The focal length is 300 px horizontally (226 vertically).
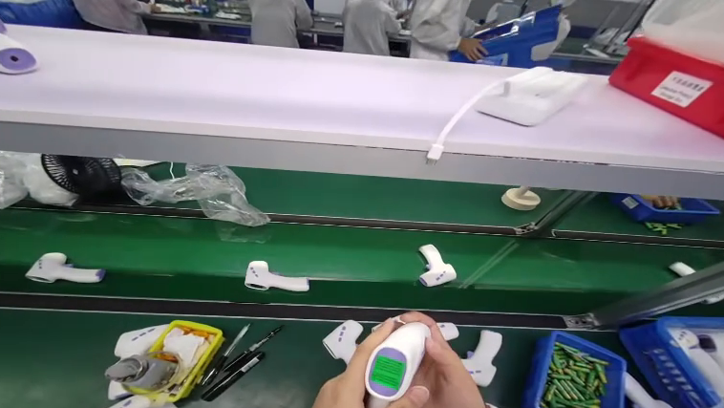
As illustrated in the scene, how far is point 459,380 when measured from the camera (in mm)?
225

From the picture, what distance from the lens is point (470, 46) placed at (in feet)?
5.758

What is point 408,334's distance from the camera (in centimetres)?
23.4

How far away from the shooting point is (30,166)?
30.34 inches

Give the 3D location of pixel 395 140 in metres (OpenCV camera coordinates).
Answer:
(0.028, -0.069, 0.272)

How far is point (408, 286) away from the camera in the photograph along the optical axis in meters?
0.661

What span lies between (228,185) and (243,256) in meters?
0.282

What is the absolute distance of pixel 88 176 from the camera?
0.783m

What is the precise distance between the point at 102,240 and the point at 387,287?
815 mm

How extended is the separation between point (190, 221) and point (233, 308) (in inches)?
20.04

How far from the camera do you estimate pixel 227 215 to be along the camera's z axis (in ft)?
2.579

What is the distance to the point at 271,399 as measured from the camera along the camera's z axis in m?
0.432

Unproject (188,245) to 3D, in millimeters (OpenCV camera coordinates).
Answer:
(-490, 156, 814)

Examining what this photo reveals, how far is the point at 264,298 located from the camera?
0.616 meters

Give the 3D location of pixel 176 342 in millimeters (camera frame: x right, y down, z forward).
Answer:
(-320, 315, 456)
